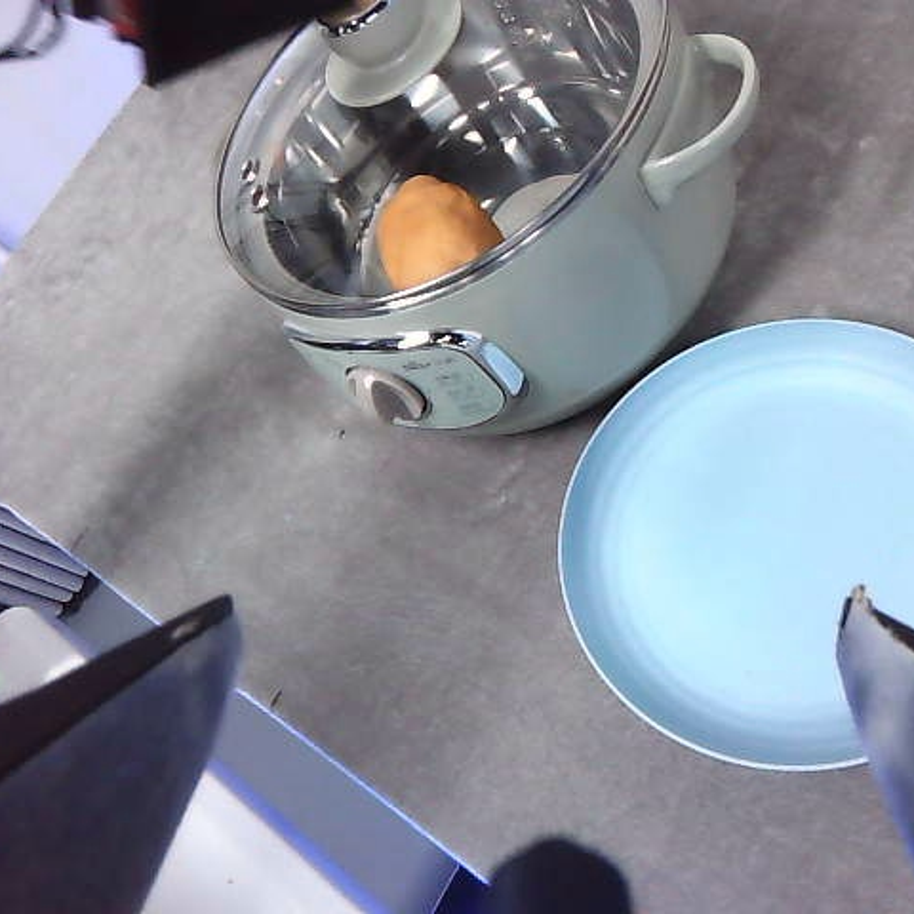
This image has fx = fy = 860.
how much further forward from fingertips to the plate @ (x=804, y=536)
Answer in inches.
roughly 9.0 in
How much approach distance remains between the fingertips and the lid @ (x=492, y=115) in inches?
roughly 17.2 in
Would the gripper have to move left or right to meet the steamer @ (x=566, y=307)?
right
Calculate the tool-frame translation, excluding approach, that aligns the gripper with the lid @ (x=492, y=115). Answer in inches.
left 1.1 in / up 3.0 in
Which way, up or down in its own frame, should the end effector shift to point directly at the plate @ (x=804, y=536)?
down
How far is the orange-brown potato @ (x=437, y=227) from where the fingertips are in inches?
roughly 12.3 in
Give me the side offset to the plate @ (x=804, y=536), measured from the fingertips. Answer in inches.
right 4.6 in
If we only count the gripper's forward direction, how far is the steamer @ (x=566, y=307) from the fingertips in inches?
roughly 10.2 in
